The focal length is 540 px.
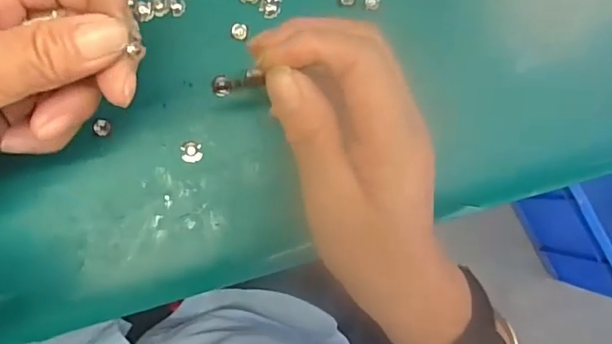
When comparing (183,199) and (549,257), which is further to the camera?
(549,257)

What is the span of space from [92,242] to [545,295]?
101.2cm

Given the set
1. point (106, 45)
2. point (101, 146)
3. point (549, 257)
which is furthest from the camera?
point (549, 257)

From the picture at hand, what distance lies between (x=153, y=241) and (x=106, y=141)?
0.180 feet

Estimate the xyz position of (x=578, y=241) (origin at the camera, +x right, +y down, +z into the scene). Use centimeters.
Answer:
(46.9, 11.9, 92.5)

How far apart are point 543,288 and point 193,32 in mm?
995

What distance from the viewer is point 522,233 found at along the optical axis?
41.68 inches

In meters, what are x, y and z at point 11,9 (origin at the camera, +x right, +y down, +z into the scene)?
(-0.106, -0.058, 0.193)

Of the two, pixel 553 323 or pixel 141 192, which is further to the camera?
pixel 553 323

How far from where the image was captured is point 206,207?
0.270 metres

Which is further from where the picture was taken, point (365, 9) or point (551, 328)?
point (551, 328)

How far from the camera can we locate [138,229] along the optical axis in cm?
26.5

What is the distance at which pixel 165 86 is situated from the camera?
0.273 metres

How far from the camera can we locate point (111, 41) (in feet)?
0.642

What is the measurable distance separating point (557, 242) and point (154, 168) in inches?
36.06

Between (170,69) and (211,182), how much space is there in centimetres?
6.1

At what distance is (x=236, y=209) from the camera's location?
0.896ft

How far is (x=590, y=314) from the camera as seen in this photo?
1.063 metres

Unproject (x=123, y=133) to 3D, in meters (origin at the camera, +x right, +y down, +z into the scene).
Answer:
(-0.091, -0.019, 0.268)

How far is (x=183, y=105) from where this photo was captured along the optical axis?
0.273 metres

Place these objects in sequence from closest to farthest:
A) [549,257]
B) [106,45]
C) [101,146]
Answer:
[106,45]
[101,146]
[549,257]

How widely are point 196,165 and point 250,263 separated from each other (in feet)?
0.191

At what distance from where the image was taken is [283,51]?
0.671 feet
